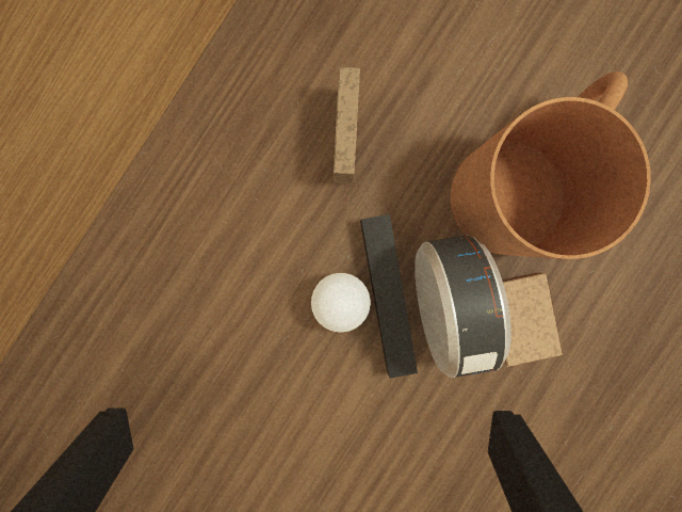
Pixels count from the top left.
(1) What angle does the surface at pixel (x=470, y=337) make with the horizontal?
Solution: 15°
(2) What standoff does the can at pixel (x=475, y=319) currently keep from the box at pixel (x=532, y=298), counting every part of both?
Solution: 15 mm
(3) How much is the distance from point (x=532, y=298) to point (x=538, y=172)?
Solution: 90 mm
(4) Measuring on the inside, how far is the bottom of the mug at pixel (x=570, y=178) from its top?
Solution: 83 mm
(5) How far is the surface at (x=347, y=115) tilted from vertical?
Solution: 90°
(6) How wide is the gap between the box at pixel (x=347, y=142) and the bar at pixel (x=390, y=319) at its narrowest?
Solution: 27 mm
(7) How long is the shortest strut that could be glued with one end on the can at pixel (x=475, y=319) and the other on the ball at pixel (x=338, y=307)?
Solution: 35 mm
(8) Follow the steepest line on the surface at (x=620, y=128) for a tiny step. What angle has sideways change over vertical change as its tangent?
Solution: 1°
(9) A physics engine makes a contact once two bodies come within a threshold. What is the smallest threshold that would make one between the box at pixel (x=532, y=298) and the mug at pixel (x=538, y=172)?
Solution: 16 mm
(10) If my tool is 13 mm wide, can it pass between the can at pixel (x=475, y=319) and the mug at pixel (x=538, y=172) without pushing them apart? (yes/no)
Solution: no
